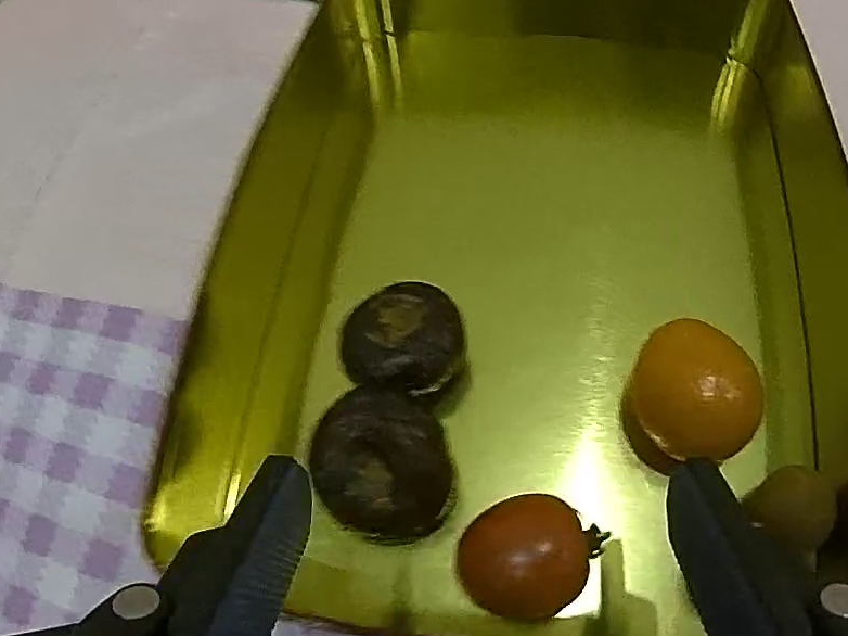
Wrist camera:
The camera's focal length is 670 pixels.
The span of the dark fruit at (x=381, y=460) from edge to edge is 0.039 metres.
